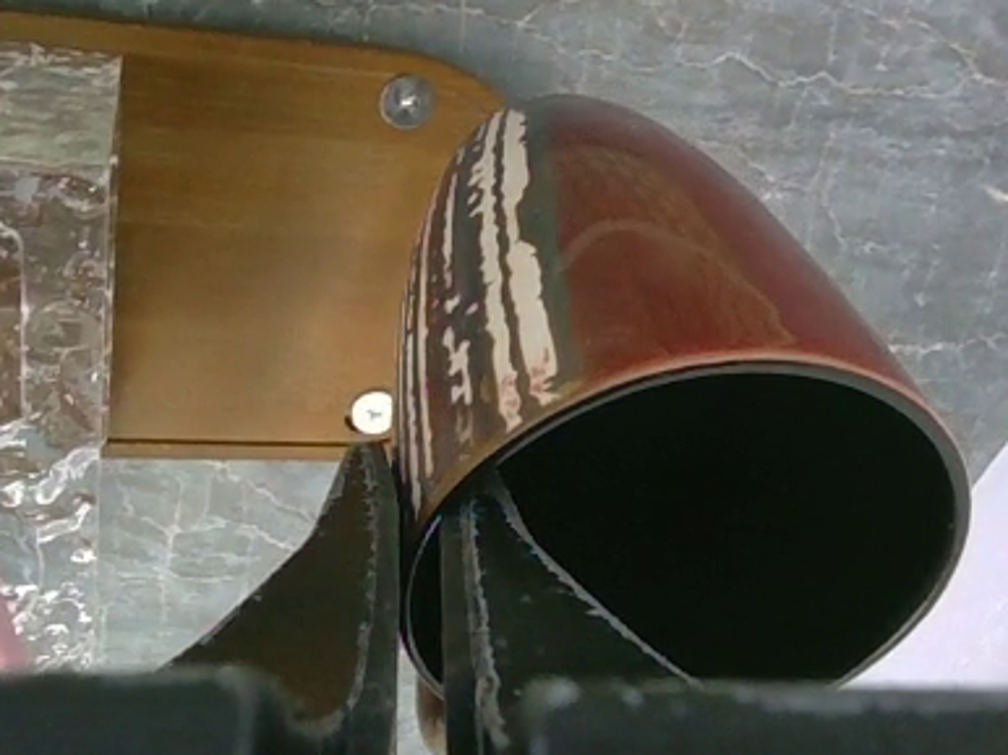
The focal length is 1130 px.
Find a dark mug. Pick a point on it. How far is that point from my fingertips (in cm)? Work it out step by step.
Where the fingertips would meet: pixel (426, 465), depth ≈ 15.0 cm
Dark mug: pixel (648, 367), depth ≈ 10.9 cm
Ahead = object depth - fingertip depth = 10.9 - 15.0 = -4.1 cm
Right of the fingertips ≈ 2.2 cm
Down from the fingertips ≈ -1.4 cm
Distance = √(ahead² + right² + down²) = √((-4.1)² + 2.2² + (-1.4)²) = 4.9 cm
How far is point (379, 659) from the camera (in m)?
0.080
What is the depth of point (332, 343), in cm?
26.8
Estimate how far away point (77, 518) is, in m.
0.178
